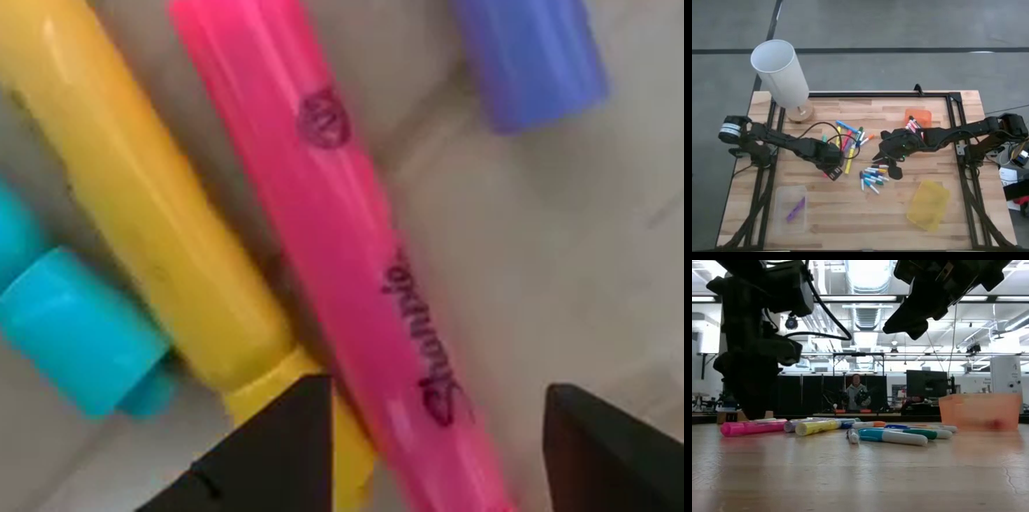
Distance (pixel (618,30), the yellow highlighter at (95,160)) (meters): 0.082
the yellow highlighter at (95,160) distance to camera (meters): 0.107
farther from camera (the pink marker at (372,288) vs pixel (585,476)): pink marker at (372,288)
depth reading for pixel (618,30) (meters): 0.119
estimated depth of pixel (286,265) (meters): 0.124
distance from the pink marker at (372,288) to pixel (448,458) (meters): 0.030
